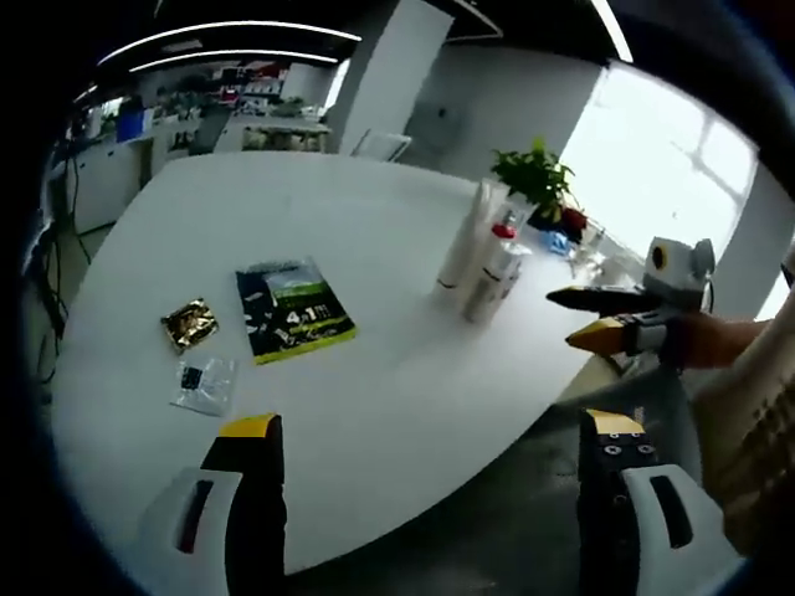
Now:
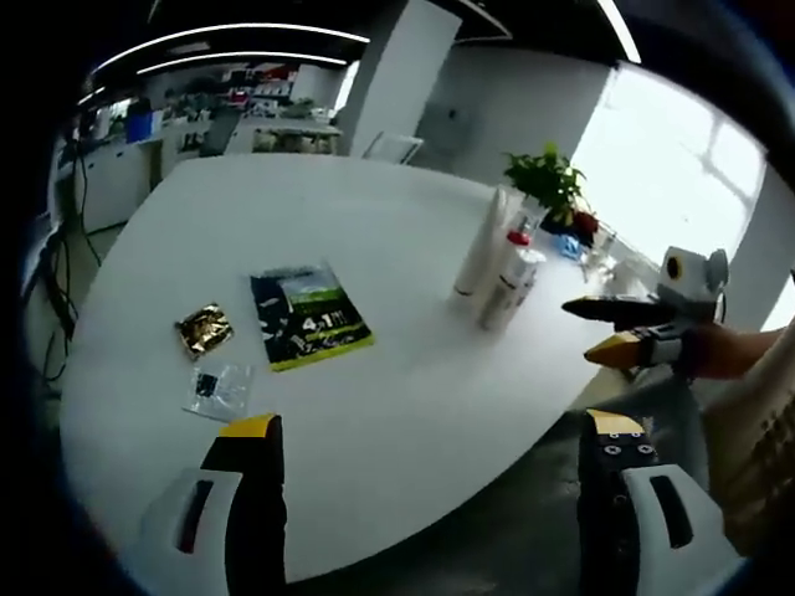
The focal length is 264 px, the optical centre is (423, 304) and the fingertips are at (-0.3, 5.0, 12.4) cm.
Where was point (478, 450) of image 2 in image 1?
[464, 442]
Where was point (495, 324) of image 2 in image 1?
[479, 317]
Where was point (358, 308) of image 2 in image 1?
[341, 302]
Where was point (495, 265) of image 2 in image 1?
[478, 257]
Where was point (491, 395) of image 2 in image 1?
[476, 387]
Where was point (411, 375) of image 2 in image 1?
[397, 368]
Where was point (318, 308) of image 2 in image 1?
[302, 301]
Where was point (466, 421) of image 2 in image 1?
[451, 413]
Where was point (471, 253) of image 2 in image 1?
[454, 247]
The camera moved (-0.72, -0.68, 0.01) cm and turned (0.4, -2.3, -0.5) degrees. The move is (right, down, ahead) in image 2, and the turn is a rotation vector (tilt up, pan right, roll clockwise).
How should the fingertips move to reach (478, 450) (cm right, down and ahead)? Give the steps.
Match in image 1: (464, 442)
Lens distortion: too large to triangulate
Depth by eye ~ 22.2 cm
Right of the camera ~ 5.4 cm
Down from the camera ~ 14.0 cm
From the fingertips = (right, down, depth) - fingertips = (5.4, 14.0, 22.2) - (-0.3, 5.0, 12.4) = (5.7, 9.0, 9.8) cm
Between the fingers? no
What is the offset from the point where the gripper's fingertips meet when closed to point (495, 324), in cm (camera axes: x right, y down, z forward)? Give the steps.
Match in image 1: (479, 317)
Lens distortion: small
Corrected for the turn = (479, 317) rotated by (-0.4, 2.3, 0.5) degrees = (490, 320)
Disparity in x = 490 - 495 = -5 px, too small to triangulate
Depth by eye ~ 36.0 cm
Right of the camera ~ 10.1 cm
Down from the camera ~ 2.8 cm
From the fingertips = (right, down, depth) - fingertips = (10.1, 2.8, 36.0) - (-0.3, 5.0, 12.4) = (10.4, -2.2, 23.6) cm
Between the fingers? no
